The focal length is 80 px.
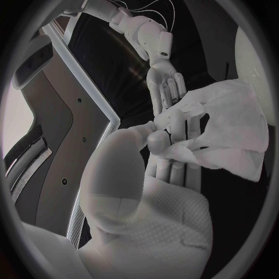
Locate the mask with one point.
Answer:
(232,122)

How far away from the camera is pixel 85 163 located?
38.24 inches
